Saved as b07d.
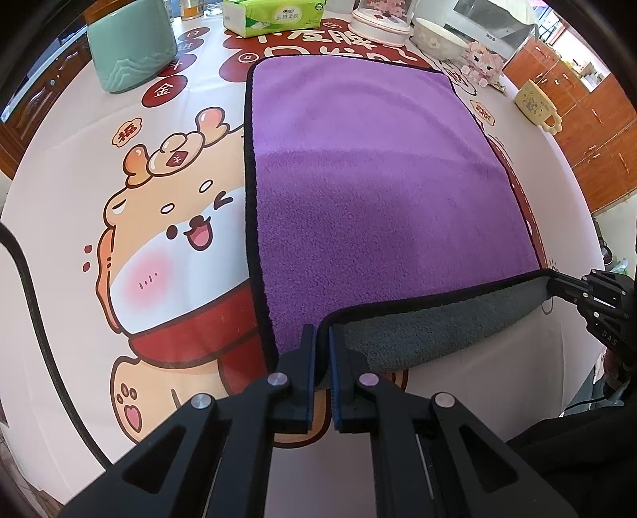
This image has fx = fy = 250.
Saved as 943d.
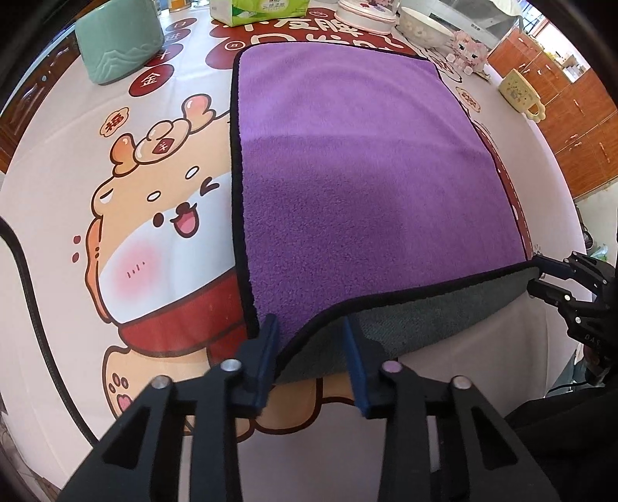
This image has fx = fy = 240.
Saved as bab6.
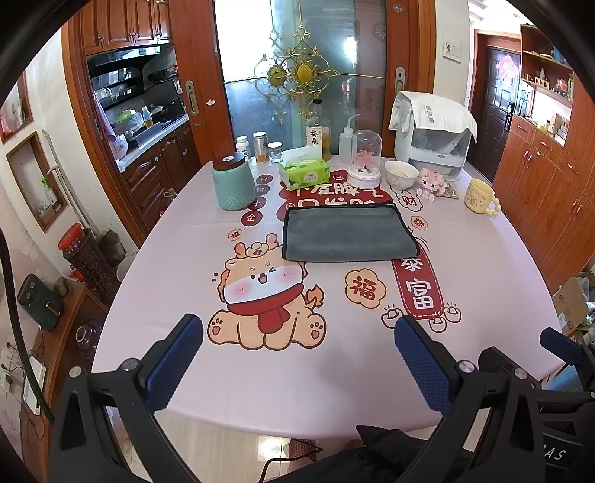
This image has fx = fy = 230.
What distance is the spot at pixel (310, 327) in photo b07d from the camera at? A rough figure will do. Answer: about 12cm
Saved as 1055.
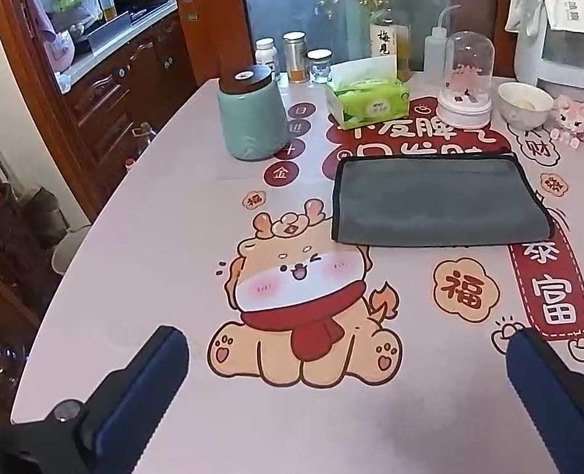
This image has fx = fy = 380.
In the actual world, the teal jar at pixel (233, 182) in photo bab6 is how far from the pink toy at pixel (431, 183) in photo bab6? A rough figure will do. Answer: about 57cm
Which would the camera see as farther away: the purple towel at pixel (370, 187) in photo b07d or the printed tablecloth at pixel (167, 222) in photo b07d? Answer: the purple towel
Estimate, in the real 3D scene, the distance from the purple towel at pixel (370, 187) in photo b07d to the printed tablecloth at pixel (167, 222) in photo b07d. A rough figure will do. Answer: about 15cm
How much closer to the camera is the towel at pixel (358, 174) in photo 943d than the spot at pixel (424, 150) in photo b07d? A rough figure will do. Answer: 3cm
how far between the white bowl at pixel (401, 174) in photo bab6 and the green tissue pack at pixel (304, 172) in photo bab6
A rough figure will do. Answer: about 31cm
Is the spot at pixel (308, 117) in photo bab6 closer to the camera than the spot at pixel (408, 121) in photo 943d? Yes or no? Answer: no
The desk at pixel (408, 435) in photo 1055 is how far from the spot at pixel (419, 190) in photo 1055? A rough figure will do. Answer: about 33cm
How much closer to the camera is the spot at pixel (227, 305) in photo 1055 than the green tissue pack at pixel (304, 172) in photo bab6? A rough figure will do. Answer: 18cm
